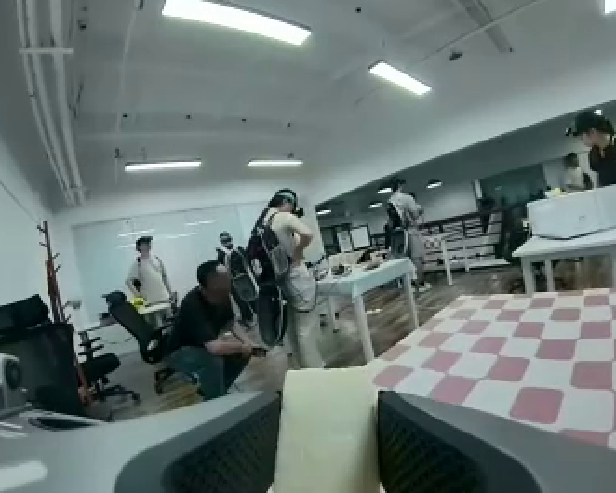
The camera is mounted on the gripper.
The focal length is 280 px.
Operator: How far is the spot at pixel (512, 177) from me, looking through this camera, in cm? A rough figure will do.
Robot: Depth: 428 centimeters.
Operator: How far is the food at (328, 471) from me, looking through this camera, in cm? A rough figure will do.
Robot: Depth: 8 centimeters.
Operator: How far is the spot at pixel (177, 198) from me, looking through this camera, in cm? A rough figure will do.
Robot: Depth: 497 centimeters.
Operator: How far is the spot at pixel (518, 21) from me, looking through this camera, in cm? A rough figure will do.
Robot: Depth: 251 centimeters.
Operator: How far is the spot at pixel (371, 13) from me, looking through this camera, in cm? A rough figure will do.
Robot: Depth: 274 centimeters.
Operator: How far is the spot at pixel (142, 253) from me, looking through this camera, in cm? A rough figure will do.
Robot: Depth: 352 centimeters.
